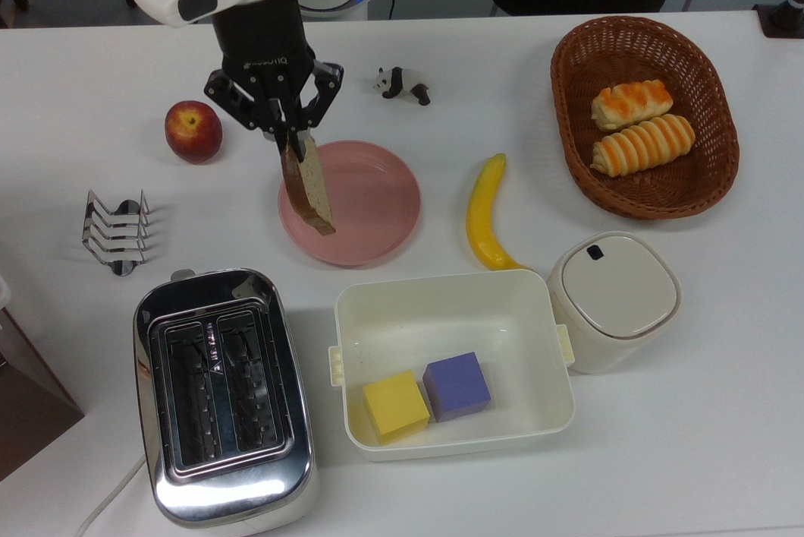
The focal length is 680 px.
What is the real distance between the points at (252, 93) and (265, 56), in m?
0.058
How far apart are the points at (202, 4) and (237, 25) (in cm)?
4.4
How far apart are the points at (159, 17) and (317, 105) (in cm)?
16.6
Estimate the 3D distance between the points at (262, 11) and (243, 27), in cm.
2.1
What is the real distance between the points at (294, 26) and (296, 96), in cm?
8.2
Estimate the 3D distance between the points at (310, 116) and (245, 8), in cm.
12.1
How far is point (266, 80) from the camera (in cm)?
61.0
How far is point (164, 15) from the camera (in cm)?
49.5
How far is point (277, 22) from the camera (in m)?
0.549
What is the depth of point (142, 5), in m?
0.516
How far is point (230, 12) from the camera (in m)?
0.542
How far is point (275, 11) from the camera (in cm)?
54.2
